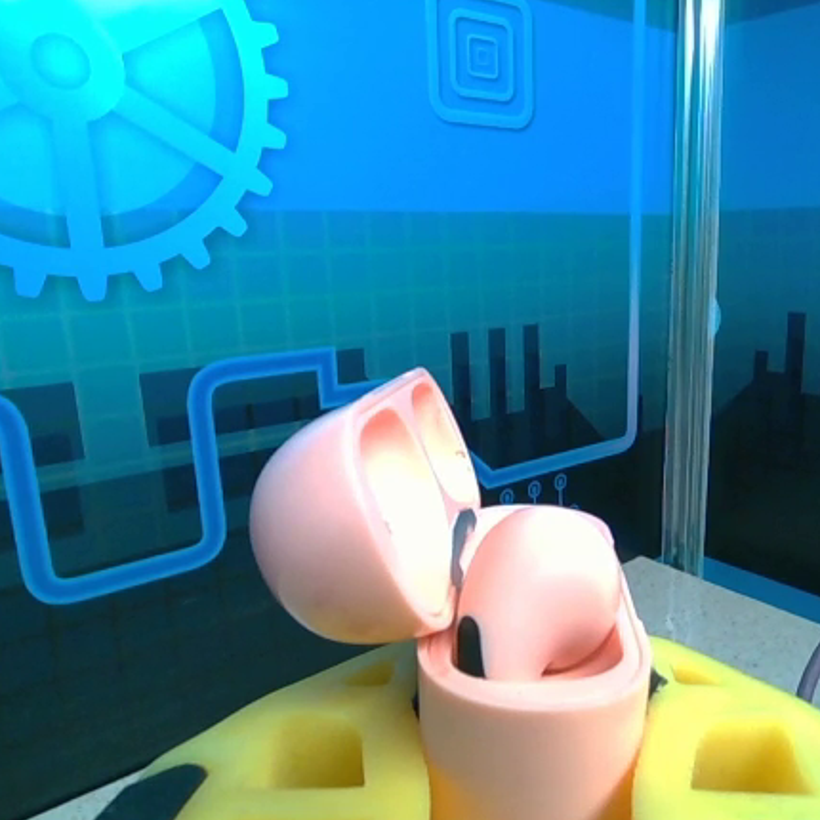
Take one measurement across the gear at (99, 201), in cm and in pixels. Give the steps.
True size ≈ 17.5 cm
Edge pixels: (99, 21), (99, 300)
Apparent size = 300 - 21 = 279 px
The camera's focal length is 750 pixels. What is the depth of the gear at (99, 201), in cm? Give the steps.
Distance from the camera = focal length × true size / apparent size = 750 × 17.5 / 279 = 47.0 cm
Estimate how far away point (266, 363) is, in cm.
56.8
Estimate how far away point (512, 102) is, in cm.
67.9
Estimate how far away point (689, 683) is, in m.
0.077
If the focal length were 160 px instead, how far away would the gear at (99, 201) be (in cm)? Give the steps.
Distance from the camera = focal length × true size / apparent size = 160 × 17.5 / 279 = 10.0 cm
